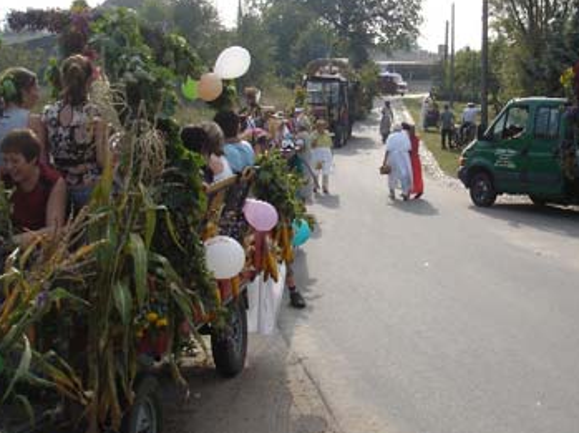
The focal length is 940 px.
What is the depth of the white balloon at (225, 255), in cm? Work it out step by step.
Edges: (225, 235), (225, 280)
Actual size ≈ 26.9 cm
Apparent size = 280 − 235 = 45 px
Distance from the camera = focal length × actual size / apparent size = 940 × 26.9 / 45 = 561.9 cm
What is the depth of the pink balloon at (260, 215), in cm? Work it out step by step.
Edges: (243, 215), (278, 215)
Actual size ≈ 25.6 cm
Apparent size = 278 − 243 = 35 px
Distance from the camera = focal length × actual size / apparent size = 940 × 25.6 / 35 = 687.5 cm
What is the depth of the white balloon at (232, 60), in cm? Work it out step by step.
Edges: (214, 63), (251, 62)
Actual size ≈ 29.5 cm
Apparent size = √((251 − 214)² + (63 − 62)²) = 37 px
Distance from the camera = focal length × actual size / apparent size = 940 × 29.5 / 37 = 749.5 cm
